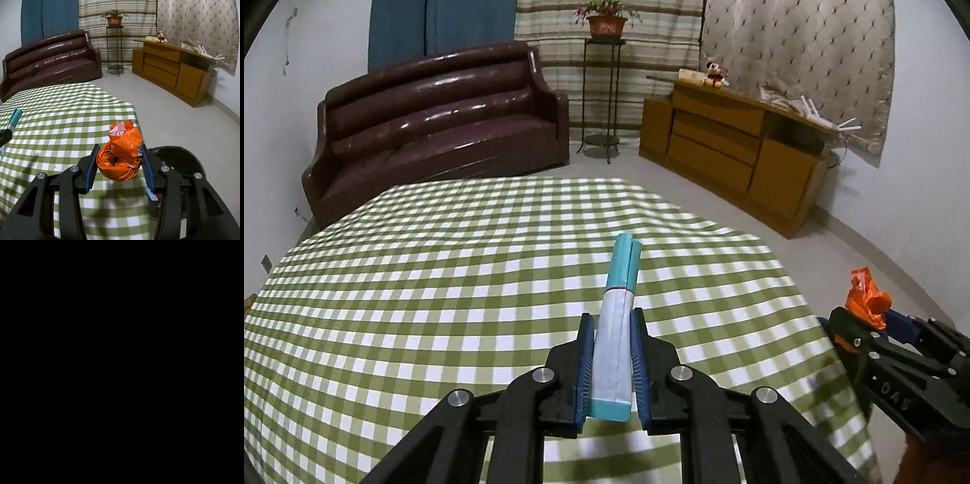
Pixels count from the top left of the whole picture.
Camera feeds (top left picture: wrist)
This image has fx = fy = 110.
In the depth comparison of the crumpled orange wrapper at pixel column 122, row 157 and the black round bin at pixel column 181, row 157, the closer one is the crumpled orange wrapper.
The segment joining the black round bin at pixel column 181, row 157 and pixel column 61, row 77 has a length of 175.3 centimetres.
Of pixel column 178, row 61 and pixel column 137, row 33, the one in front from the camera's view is pixel column 178, row 61.
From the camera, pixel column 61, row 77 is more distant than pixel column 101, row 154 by 137.9 centimetres.
